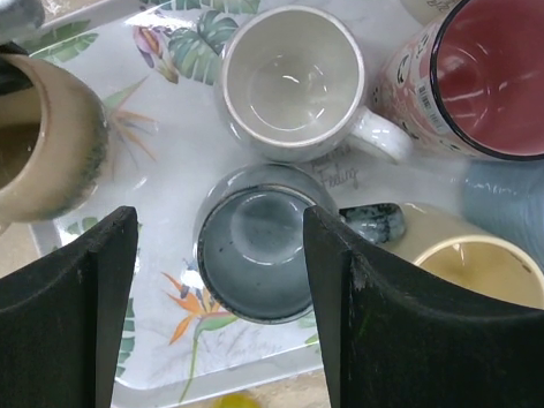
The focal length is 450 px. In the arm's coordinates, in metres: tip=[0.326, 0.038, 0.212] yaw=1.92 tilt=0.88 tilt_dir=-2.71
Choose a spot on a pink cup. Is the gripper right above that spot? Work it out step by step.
Pink cup: pixel (488, 82)
Where the gripper would land: (240, 190)
Gap right in the image ≈ 0.159 m
Gap up in the image ≈ 0.068 m
Image right, in the arm's axes = (cos(yaw), sin(yaw)) = (cos(1.92), sin(1.92)) = (-0.342, 0.940)
Image up, in the arm's axes = (-sin(yaw), cos(yaw)) = (-0.940, -0.342)
Move = gap right × image right + gap up × image up = 0.159 × (-0.342, 0.940) + 0.068 × (-0.940, -0.342) = (-0.118, 0.126) m
Goal = tip + move = (0.326, 0.038) + (-0.118, 0.126) = (0.208, 0.164) m
Distance to move = √((-0.118)² + 0.126²) = 0.173 m
Lined up (within 0.02 m)? 0.173 ≥ 0.02, so no
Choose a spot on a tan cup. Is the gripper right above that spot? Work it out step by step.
Tan cup: pixel (442, 243)
Where the gripper would land: (240, 190)
Gap right in the image ≈ 0.106 m
Gap up in the image ≈ -0.027 m
Image right, in the arm's axes = (cos(yaw), sin(yaw)) = (cos(1.92), sin(1.92)) = (-0.342, 0.940)
Image up, in the arm's axes = (-sin(yaw), cos(yaw)) = (-0.940, -0.342)
Move = gap right × image right + gap up × image up = 0.106 × (-0.342, 0.940) + (-0.027) × (-0.940, -0.342) = (-0.011, 0.109) m
Goal = tip + move = (0.326, 0.038) + (-0.011, 0.109) = (0.315, 0.147) m
Distance to move = √((-0.011)² + 0.109²) = 0.110 m
Lined up (within 0.02 m)? 0.110 ≥ 0.02, so no
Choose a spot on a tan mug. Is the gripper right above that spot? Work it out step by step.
Tan mug: pixel (55, 131)
Where the gripper would land: (240, 190)
Gap right in the image ≈ -0.097 m
Gap up in the image ≈ 0.033 m
Image right, in the arm's axes = (cos(yaw), sin(yaw)) = (cos(1.92), sin(1.92)) = (-0.342, 0.940)
Image up, in the arm's axes = (-sin(yaw), cos(yaw)) = (-0.940, -0.342)
Move = gap right × image right + gap up × image up = -0.097 × (-0.342, 0.940) + 0.033 × (-0.940, -0.342) = (0.002, -0.102) m
Goal = tip + move = (0.326, 0.038) + (0.002, -0.102) = (0.328, -0.064) m
Distance to move = √(0.002² + (-0.102)²) = 0.102 m
Lined up (within 0.02 m)? 0.102 ≥ 0.02, so no
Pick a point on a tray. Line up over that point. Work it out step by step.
Tray: pixel (144, 47)
Where the gripper would land: (240, 190)
Gap right in the image ≈ -0.078 m
Gap up in the image ≈ 0.103 m
Image right, in the arm's axes = (cos(yaw), sin(yaw)) = (cos(1.92), sin(1.92)) = (-0.342, 0.940)
Image up, in the arm's axes = (-sin(yaw), cos(yaw)) = (-0.940, -0.342)
Move = gap right × image right + gap up × image up = -0.078 × (-0.342, 0.940) + 0.103 × (-0.940, -0.342) = (-0.070, -0.109) m
Goal = tip + move = (0.326, 0.038) + (-0.070, -0.109) = (0.256, -0.071) m
Distance to move = √((-0.070)² + (-0.109)²) = 0.130 m
Already lined up (within 0.02 m)? 0.130 ≥ 0.02, so no
